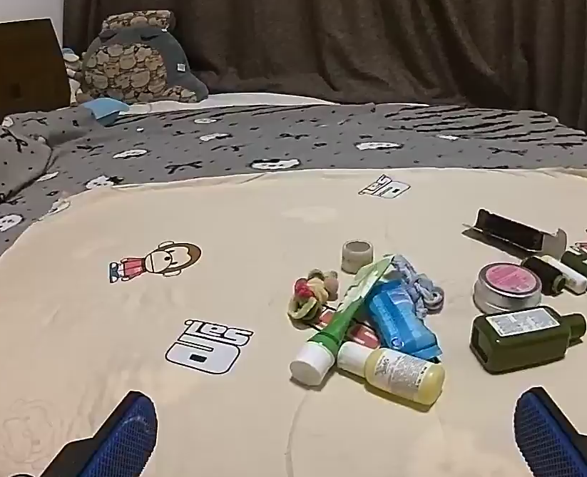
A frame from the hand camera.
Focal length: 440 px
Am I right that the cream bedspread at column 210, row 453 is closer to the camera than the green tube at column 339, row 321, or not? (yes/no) Yes
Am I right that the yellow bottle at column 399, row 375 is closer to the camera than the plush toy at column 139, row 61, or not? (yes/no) Yes
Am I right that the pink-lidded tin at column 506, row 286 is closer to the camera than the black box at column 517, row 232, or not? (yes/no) Yes
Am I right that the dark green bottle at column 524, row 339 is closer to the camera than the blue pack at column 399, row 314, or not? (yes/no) Yes
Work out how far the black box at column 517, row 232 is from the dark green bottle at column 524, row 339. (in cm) About 21.5 centimeters
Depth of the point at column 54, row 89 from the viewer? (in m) About 1.505 meters
